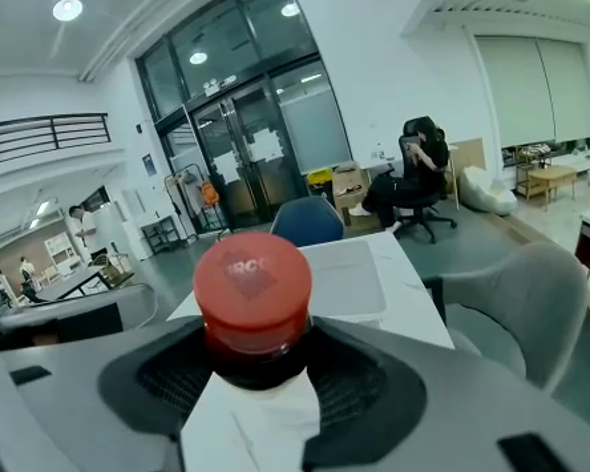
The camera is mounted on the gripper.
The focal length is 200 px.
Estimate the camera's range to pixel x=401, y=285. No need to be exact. 0.4 m
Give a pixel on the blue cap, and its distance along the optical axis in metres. not in this picture
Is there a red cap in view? yep
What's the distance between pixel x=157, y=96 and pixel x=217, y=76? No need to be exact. 1.5 m
